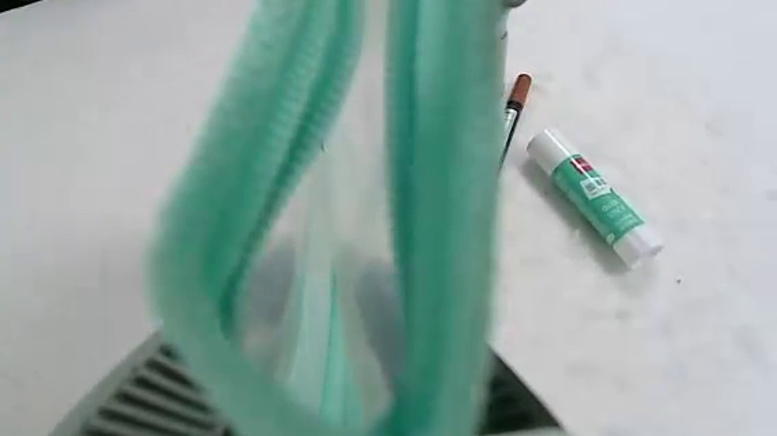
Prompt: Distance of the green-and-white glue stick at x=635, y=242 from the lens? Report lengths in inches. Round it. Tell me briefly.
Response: The green-and-white glue stick at x=635, y=242 sits 11 in from the camera.

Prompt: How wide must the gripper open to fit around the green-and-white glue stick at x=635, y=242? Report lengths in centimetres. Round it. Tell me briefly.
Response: To fit around the green-and-white glue stick at x=635, y=242, the fingers should spread 2 cm.

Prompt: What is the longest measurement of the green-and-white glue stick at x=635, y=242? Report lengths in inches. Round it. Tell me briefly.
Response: The maximum extent of the green-and-white glue stick at x=635, y=242 is roughly 3 in.

